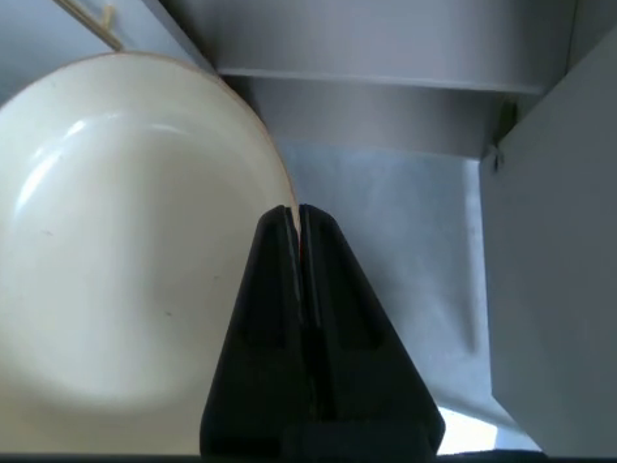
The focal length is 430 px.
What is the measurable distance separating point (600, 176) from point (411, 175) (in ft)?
1.90

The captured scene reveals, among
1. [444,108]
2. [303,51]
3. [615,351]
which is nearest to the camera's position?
[615,351]

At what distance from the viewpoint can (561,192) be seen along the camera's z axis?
1.356ft

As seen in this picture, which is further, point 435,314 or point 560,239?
point 435,314

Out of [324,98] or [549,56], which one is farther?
[324,98]

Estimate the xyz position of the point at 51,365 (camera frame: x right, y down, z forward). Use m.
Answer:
(-0.099, 0.052, 0.156)

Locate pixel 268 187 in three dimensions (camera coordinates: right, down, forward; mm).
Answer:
(-14, -15, 146)

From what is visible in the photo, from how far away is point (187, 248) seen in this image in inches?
6.37

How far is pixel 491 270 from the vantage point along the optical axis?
26.69 inches

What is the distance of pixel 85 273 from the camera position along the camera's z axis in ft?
0.54

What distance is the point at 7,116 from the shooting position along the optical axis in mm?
147

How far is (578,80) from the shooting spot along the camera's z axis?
381 millimetres

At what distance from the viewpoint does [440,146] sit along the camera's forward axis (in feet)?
2.53

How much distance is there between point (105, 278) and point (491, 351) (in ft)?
2.15

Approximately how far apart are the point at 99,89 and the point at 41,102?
23 millimetres

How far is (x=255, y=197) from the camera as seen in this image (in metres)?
0.15

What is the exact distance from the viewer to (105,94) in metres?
0.15

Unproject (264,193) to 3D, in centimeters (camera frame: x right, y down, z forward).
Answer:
(-1.6, -1.3, 14.9)

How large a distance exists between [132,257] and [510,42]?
0.49m

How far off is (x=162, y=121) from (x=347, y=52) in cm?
42.4

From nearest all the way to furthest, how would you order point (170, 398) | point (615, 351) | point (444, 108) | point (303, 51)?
point (170, 398) < point (615, 351) < point (303, 51) < point (444, 108)

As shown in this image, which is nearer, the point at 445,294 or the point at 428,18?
the point at 428,18
